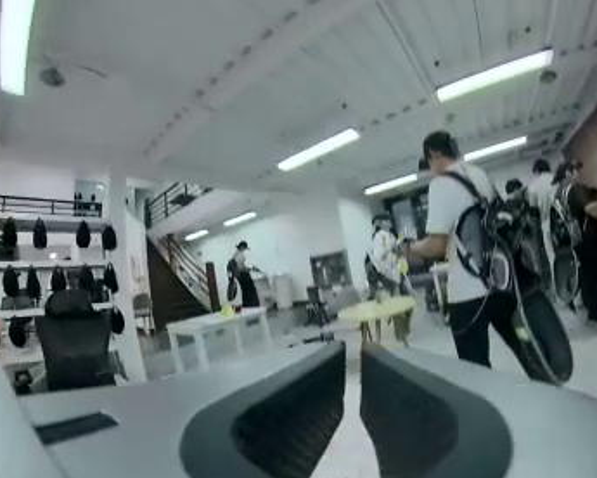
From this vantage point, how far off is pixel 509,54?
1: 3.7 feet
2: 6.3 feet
2
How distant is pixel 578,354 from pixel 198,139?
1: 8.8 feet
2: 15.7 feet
2
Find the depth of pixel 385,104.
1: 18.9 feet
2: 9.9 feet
2
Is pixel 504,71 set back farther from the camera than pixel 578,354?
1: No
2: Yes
2
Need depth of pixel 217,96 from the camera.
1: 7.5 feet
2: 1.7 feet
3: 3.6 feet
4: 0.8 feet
1
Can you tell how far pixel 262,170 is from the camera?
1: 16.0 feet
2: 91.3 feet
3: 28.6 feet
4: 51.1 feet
1
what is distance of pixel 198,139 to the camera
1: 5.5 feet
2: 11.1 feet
2
